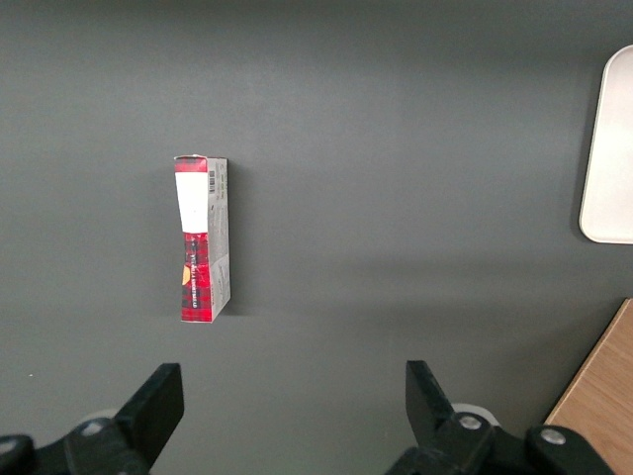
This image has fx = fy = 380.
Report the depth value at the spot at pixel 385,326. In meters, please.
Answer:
0.577 meters.
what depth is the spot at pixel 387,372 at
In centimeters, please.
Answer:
59.3 centimeters.
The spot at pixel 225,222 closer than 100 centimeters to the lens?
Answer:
Yes.
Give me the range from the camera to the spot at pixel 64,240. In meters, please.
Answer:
0.549 meters.
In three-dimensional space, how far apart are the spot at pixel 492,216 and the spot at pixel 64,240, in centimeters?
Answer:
61.2 centimeters.
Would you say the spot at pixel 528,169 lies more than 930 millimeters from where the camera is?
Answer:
No.
